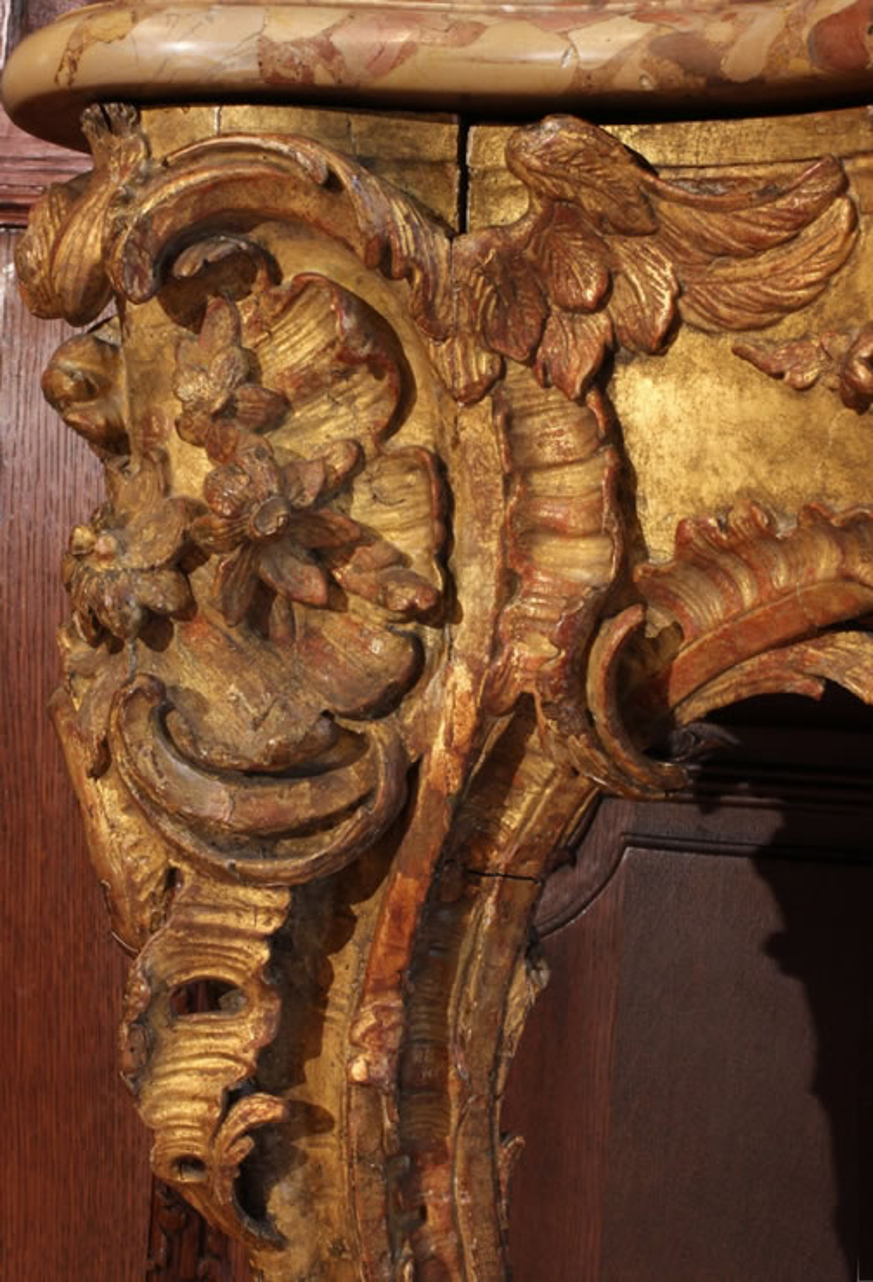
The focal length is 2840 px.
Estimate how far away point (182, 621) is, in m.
0.969
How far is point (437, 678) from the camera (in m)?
0.963
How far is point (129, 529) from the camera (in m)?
0.968
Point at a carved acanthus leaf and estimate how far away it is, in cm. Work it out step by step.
Pixel: (638, 255)
Opposite edges: (461, 283), (856, 220)
Apparent size = √((856 − 461)² + (283 − 220)²) = 400 px
Physical size ≈ 12.8 cm
Distance from the camera = focal length × physical size ÷ apparent size = 2840 × 12.8 ÷ 400 = 90.9 cm
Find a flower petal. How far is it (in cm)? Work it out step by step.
Pixel: (236, 584)
Opposite edges: (231, 626), (241, 548)
Apparent size = √((241 − 231)² + (626 − 548)²) = 79 px
Physical size ≈ 2.6 cm
Distance from the camera = focal length × physical size ÷ apparent size = 2840 × 2.6 ÷ 79 = 93.5 cm
